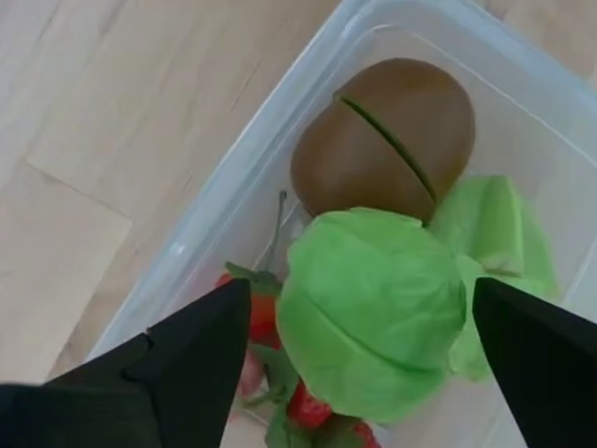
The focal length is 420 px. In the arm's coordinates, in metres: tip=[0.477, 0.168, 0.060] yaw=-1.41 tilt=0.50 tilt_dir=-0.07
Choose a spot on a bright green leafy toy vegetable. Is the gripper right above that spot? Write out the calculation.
Bright green leafy toy vegetable: at (371, 301)
Going straight down, the gripper lands at: (366, 300)
Error right in the picture ≈ -0.001 m
Error up in the picture ≈ 0.000 m
Picture right, in the arm's axes = (cos(yaw), sin(yaw)) = (cos(-1.41), sin(-1.41)) = (0.160, -0.987)
Picture up, in the arm's axes = (-sin(yaw), cos(yaw)) = (0.987, 0.160)
Move = error right × picture right + error up × picture up = -0.001 × (0.160, -0.987) + 0.000 × (0.987, 0.160) = (0.000, 0.001) m
Target = tip + move = (0.477, 0.168) + (0.000, 0.001) = (0.477, 0.169) m
Length of the move = √(0.000² + 0.001²) = 0.001 m
Lined up (within 0.02 m)? 0.001 < 0.02, so yes
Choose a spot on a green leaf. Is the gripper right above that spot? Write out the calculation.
Green leaf: at (282, 377)
Going straight down, the gripper lands at: (366, 300)
Error right in the picture ≈ -0.022 m
Error up in the picture ≈ -0.024 m
Picture right, in the arm's axes = (cos(yaw), sin(yaw)) = (cos(-1.41), sin(-1.41)) = (0.160, -0.987)
Picture up, in the arm's axes = (-sin(yaw), cos(yaw)) = (0.987, 0.160)
Move = error right × picture right + error up × picture up = -0.022 × (0.160, -0.987) + (-0.024) × (0.987, 0.160) = (-0.027, 0.018) m
Target = tip + move = (0.477, 0.168) + (-0.027, 0.018) = (0.450, 0.186) m
Length of the move = √((-0.027)² + 0.018²) = 0.032 m
Lined up (within 0.02 m)? 0.032 ≥ 0.02, so no
